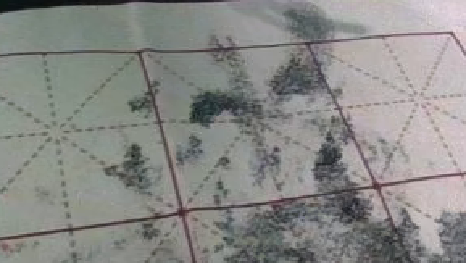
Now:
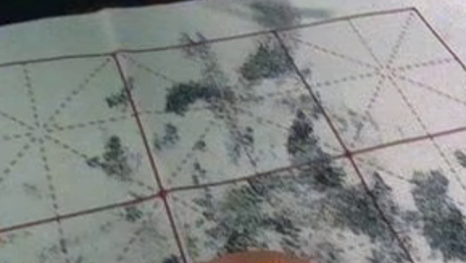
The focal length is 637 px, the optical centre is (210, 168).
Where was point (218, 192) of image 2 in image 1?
[240, 216]
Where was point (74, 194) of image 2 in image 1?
[89, 204]
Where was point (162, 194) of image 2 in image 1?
[181, 213]
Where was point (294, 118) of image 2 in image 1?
[323, 141]
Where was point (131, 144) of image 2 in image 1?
[152, 154]
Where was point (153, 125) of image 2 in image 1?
[177, 135]
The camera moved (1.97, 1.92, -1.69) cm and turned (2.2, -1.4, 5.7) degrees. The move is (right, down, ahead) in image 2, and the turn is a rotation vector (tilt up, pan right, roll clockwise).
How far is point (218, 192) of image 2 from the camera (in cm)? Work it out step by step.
Same point in image 1: (240, 216)
Lens distortion: small
Without the rotation = (240, 216) rotated by (-2.2, 1.4, -5.7) degrees = (262, 237)
Shift in y = 237 - 192 = 45 px
Pixels from centre = 237 - 168 = 69 px
Depth = (focal length * move down - pixels from centre * move ahead) / shift = (637 * 1.92 - 69 * (-1.69)) / 45 = (1223.04 - (-116.61)) / 45 = 1339.65 / 45 = 29.8 cm
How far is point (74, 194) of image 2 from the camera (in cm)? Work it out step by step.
Same point in image 1: (89, 204)
Lens distortion: small
Without the rotation = (89, 204) rotated by (-2.2, 1.4, -5.7) degrees = (110, 239)
Shift in y = 239 - 194 = 45 px
Pixels from centre = 239 - 168 = 71 px
Depth = (focal length * move down - pixels from centre * move ahead) / shift = (637 * 1.92 - 71 * (-1.69)) / 45 = (1223.04 - (-119.99)) / 45 = 1343.03 / 45 = 29.8 cm
